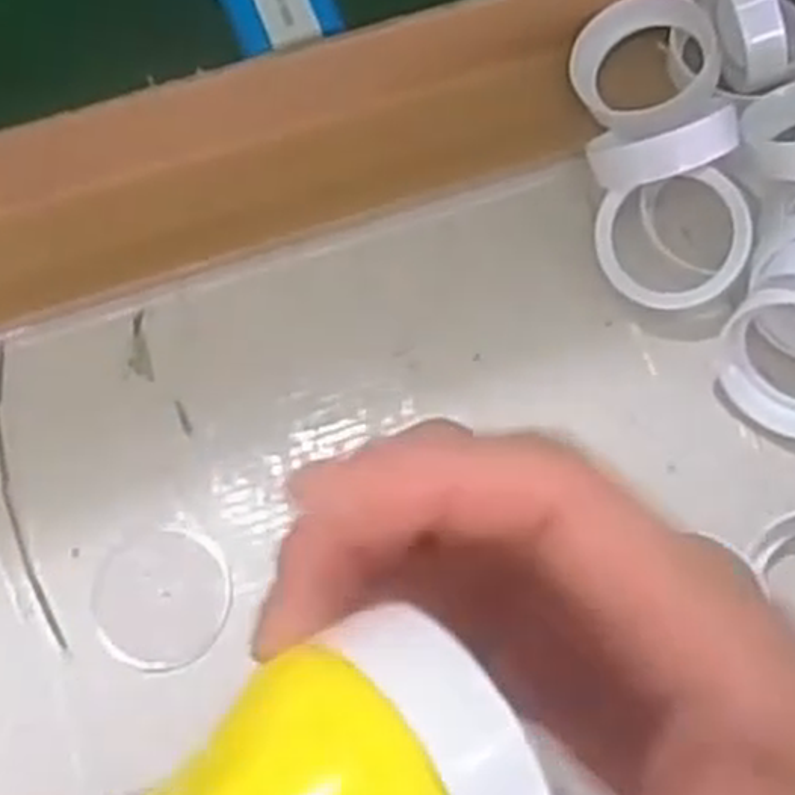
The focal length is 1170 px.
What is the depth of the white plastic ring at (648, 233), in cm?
41.2
